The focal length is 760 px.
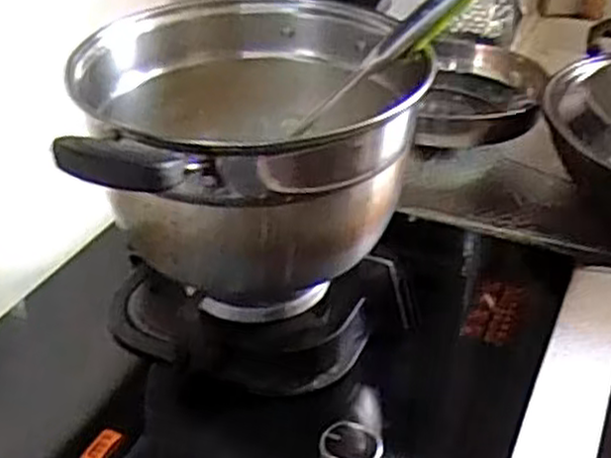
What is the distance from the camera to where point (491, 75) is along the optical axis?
3.744 ft

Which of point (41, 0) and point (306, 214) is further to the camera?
point (41, 0)

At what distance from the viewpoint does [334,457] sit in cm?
52.6

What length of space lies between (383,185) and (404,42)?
0.139m

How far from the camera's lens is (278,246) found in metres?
0.584

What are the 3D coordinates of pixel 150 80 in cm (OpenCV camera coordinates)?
(-14.7, -14.1, 71.8)

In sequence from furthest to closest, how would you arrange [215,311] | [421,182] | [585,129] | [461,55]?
[461,55] → [421,182] → [585,129] → [215,311]

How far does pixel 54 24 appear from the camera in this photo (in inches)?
63.68

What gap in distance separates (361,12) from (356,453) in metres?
0.427

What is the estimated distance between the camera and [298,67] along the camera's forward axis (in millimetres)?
783

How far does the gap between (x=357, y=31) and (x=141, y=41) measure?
0.704 feet

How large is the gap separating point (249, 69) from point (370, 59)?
0.542 feet

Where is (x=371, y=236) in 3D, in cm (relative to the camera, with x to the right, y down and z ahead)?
(5.4, 0.7, 63.3)

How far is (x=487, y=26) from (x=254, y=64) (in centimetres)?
54.2

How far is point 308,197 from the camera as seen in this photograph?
1.826ft

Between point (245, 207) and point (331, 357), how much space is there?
6.97 inches

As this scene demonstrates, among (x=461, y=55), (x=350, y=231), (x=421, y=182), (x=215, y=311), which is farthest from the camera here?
(x=461, y=55)

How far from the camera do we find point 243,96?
785 millimetres

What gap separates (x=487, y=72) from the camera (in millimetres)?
1145

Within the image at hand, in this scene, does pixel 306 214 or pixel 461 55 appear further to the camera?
pixel 461 55

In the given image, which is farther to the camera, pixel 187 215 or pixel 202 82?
pixel 202 82

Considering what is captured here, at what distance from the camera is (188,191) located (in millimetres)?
531

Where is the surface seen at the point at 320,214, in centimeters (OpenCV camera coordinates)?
(1.1, -1.1, 57.5)
